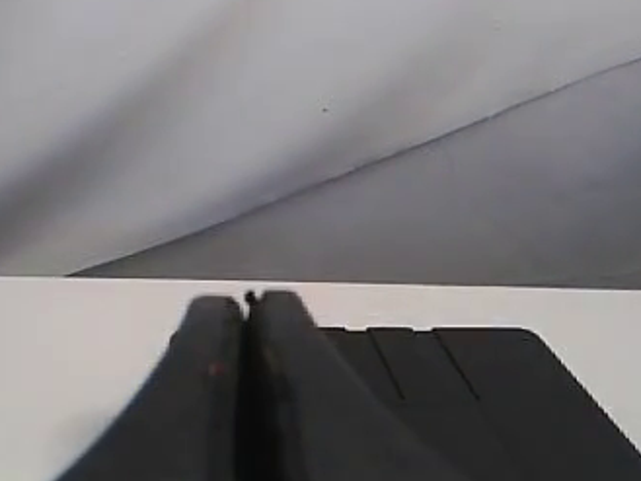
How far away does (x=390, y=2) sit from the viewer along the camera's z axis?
3.093 ft

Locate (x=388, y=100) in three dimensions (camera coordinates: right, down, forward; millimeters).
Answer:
(70, -144, 984)

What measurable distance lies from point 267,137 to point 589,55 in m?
0.347

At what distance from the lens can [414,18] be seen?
0.955 m

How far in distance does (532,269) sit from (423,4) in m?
0.339

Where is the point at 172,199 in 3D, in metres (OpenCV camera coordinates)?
(-0.151, -0.041, 0.970)

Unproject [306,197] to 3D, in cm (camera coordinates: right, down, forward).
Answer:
(-1.4, -4.5, 101.3)

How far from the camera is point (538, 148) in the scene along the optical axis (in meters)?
1.051

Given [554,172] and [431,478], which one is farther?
[554,172]

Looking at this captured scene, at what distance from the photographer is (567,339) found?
0.686m

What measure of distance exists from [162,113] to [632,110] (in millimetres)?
502

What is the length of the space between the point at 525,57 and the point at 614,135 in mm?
142

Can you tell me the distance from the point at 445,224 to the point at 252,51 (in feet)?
0.975

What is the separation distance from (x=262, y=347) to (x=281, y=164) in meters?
0.887

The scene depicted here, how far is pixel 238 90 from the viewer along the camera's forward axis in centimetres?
93.8

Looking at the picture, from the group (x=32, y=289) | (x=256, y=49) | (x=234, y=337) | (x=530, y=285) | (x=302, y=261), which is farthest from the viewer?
(x=530, y=285)

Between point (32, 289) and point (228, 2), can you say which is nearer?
point (32, 289)

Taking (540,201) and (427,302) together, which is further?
(540,201)

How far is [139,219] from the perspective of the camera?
0.971m

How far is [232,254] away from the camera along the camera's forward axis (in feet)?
3.352

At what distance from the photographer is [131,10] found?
2.883ft

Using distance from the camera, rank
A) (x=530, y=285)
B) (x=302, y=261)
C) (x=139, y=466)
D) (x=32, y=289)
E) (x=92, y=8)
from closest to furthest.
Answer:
(x=139, y=466) → (x=32, y=289) → (x=92, y=8) → (x=302, y=261) → (x=530, y=285)

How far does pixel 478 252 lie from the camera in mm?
1090
